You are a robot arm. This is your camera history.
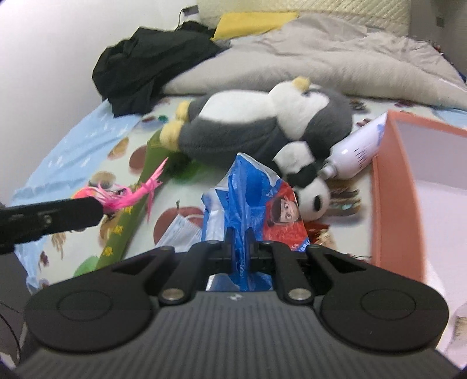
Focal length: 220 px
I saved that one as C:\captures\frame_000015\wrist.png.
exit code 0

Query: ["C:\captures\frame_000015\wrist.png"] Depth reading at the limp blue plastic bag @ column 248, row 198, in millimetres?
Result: The limp blue plastic bag @ column 248, row 198 sits about 161 mm away.
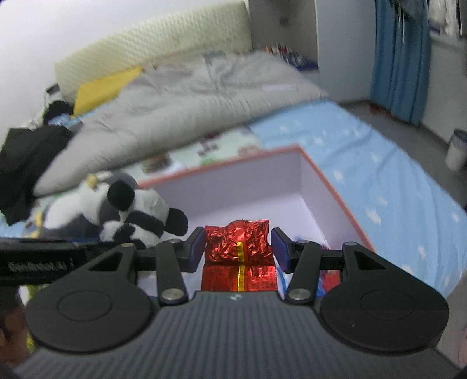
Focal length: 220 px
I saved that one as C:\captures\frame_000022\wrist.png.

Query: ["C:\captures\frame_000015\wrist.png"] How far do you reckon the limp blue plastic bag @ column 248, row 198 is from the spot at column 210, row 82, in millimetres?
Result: My estimate is 511 mm.
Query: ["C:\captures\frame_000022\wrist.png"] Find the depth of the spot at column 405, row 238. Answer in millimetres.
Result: About 309 mm from the camera.
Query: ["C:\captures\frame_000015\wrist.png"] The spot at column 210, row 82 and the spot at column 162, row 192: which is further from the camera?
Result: The spot at column 210, row 82.
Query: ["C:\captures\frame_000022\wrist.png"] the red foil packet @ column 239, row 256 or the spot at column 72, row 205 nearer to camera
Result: That would be the red foil packet @ column 239, row 256.
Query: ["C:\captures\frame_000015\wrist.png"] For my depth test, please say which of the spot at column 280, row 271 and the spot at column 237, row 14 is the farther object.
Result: It would be the spot at column 237, row 14.
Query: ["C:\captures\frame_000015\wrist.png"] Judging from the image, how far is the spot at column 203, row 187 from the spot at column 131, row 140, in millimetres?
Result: It comes to 294 mm.
